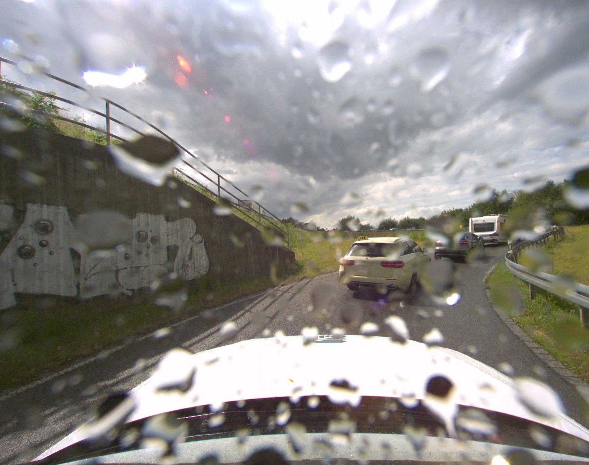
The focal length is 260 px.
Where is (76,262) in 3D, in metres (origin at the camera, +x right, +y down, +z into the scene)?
(-4.41, 0.61, 5.91)

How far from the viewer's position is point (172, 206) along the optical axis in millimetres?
8090

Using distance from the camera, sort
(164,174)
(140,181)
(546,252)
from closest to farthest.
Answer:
(140,181)
(164,174)
(546,252)

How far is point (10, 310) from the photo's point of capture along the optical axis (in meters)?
4.94

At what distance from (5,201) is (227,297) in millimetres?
4184

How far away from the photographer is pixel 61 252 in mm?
5709

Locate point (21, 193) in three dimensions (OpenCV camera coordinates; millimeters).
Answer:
(-4773, -679, 5234)

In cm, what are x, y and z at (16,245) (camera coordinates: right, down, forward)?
(-475, 23, 510)

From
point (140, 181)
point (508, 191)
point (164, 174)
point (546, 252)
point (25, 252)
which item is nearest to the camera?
point (25, 252)

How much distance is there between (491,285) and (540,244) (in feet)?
60.4

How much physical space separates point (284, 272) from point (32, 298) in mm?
7258

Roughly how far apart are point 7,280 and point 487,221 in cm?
2591

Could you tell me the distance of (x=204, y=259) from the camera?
8950 mm

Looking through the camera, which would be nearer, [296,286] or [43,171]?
[43,171]

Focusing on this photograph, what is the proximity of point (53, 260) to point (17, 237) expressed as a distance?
2.13 feet

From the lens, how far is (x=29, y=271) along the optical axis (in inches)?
206

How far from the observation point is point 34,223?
5.33 m

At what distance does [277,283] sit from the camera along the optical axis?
862 centimetres

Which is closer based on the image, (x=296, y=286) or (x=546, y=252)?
(x=296, y=286)

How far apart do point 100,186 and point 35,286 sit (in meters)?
2.35

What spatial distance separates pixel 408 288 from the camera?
570cm

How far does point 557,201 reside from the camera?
5202 centimetres
